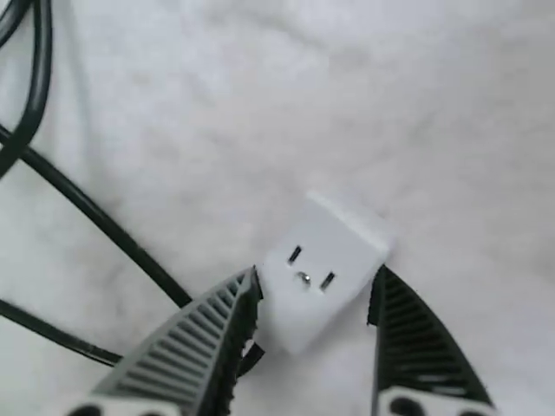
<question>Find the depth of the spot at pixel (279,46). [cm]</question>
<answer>About 11.5cm from the camera.</answer>
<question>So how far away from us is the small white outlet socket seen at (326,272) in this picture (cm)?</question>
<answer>The small white outlet socket seen at (326,272) sits about 12.9cm away.</answer>
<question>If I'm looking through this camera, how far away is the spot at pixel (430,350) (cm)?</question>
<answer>About 8.9cm from the camera.</answer>
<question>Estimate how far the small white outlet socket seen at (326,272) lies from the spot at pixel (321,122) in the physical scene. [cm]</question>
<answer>Estimated: 4.9cm.</answer>
